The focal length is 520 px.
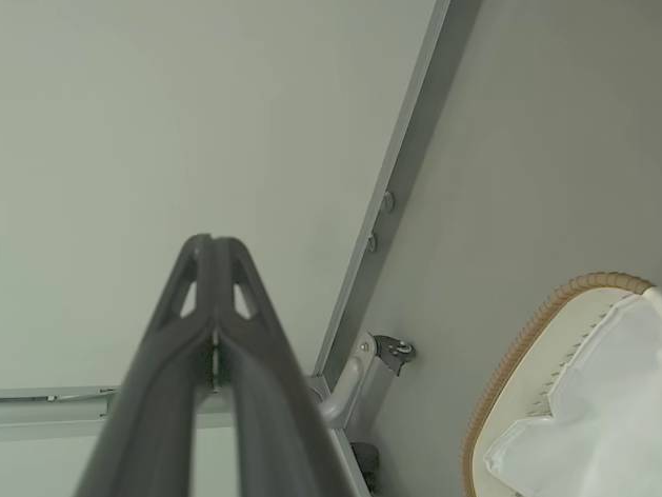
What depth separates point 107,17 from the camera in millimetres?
578

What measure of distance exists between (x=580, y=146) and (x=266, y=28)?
384 mm

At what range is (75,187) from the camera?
2.262 ft

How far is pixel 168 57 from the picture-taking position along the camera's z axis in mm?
633

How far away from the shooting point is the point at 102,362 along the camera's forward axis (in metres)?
0.90

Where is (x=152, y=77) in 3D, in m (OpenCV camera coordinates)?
(-0.231, -0.227, 0.640)

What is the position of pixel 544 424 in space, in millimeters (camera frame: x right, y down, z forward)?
(190, 160, 548)

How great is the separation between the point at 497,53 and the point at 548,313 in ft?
1.31

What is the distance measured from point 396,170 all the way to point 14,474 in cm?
79.7

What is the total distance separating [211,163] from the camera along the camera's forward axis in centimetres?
74.4

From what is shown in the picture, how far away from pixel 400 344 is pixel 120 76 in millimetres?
605

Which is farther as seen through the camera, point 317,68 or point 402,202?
point 402,202

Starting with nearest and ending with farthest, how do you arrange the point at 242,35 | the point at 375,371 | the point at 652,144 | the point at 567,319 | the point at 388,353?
the point at 567,319
the point at 652,144
the point at 242,35
the point at 388,353
the point at 375,371

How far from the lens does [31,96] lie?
1.950 ft

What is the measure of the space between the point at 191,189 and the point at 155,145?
9.1cm

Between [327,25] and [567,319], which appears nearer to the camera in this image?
[567,319]

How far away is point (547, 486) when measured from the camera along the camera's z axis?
1.836 ft

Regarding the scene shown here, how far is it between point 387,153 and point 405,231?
0.16m

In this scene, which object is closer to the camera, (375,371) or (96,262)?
(96,262)

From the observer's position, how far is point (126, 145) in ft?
2.24

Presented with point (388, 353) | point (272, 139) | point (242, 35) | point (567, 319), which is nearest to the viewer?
point (567, 319)

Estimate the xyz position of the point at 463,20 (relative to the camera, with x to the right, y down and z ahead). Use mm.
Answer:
(187, -327, 784)

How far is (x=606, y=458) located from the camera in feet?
1.76
